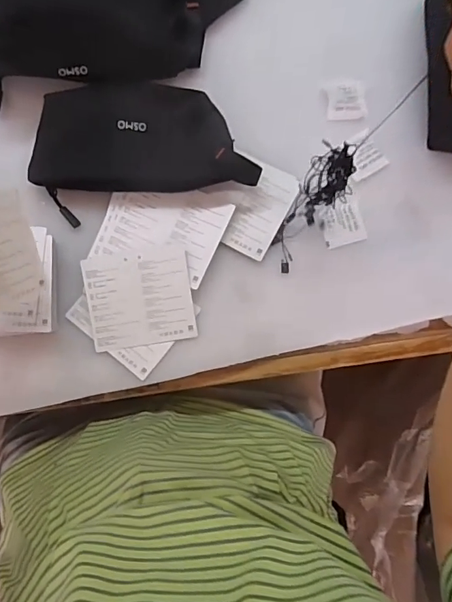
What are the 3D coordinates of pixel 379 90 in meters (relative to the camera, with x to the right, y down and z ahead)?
(0.147, -0.209, 0.493)

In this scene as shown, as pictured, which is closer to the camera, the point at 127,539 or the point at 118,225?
the point at 127,539

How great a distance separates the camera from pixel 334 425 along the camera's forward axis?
0.724m

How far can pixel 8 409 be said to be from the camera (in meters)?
0.385

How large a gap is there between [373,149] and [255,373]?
9.89 inches

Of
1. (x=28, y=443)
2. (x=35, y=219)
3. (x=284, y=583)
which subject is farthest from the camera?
(x=28, y=443)

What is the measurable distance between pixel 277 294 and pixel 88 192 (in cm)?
21.2

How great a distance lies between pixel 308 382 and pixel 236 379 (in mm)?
126

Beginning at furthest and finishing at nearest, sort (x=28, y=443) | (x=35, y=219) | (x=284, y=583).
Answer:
(x=28, y=443) > (x=35, y=219) > (x=284, y=583)

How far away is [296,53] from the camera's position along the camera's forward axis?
48.8 centimetres

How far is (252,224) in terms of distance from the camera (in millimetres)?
454

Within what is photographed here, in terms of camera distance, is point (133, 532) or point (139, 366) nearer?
point (133, 532)

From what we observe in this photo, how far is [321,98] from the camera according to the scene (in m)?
0.485

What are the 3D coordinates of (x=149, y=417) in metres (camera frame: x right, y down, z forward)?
(-0.080, 0.118, 0.435)

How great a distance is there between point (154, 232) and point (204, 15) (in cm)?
22.1

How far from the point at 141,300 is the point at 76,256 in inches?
3.14

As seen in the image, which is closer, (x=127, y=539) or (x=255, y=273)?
(x=127, y=539)

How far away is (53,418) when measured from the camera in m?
0.475

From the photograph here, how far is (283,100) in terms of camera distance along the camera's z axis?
0.482m

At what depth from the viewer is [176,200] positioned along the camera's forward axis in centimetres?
43.4

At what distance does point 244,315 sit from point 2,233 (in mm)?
233

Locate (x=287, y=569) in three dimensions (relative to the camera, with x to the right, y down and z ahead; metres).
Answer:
(0.036, 0.168, 0.278)

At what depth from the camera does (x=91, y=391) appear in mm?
412
